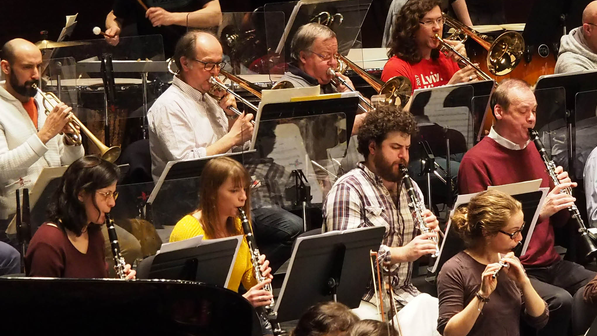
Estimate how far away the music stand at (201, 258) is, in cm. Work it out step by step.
Endpoints: (155, 255), (234, 265)
Actual span ~ 26.2 cm
Apparent span = sqrt((234 - 155)**2 + (265 - 255)**2) = 80 px
Focal length ~ 2830 px
Depth = focal length * actual span / apparent span = 2830 * 26.2 / 80 = 926.8 cm
